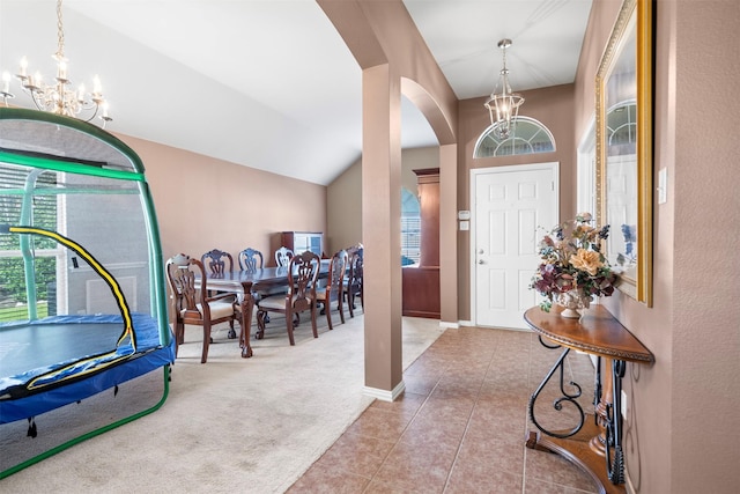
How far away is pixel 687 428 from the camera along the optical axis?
110 centimetres

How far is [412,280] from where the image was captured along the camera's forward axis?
5.29 metres

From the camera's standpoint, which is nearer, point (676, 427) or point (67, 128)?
point (676, 427)

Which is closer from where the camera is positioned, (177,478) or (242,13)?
(177,478)

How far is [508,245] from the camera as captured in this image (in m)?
4.46

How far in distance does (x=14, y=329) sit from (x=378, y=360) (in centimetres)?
253

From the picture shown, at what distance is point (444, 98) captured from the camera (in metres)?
4.04

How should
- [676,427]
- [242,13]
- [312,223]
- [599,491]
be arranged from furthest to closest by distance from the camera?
[312,223] → [242,13] → [599,491] → [676,427]

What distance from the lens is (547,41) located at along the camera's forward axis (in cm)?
331

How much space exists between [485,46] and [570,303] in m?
2.64

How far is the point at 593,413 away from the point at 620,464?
0.77 metres

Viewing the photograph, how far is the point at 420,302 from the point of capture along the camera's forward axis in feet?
17.3

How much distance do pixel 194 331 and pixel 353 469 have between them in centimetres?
346

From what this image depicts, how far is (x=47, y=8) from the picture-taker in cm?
283

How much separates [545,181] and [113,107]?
16.2ft

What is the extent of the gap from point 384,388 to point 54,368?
195 centimetres

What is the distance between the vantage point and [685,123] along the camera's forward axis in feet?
3.60

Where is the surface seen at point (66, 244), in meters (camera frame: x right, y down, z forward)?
(-1.79, -0.01, 2.12)

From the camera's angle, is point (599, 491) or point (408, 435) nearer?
point (599, 491)

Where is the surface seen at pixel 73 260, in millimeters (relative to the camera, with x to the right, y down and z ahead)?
(-1940, 91, 2352)

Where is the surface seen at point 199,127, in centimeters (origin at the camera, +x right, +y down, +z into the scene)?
(-230, -160, 484)

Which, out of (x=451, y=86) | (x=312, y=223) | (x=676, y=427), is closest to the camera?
(x=676, y=427)

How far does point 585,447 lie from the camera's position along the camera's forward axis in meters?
1.87
